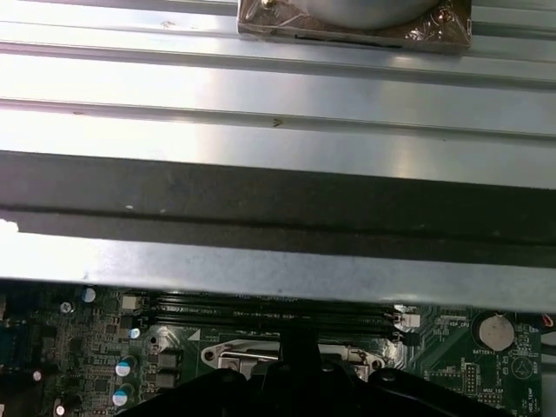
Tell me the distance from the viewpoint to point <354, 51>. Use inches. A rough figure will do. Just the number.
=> 9
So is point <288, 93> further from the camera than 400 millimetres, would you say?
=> No
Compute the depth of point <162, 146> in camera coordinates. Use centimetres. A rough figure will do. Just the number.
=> 23
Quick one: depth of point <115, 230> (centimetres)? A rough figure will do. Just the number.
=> 5
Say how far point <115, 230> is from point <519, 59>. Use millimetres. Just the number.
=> 292
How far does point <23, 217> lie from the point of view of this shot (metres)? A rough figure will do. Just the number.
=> 0.05
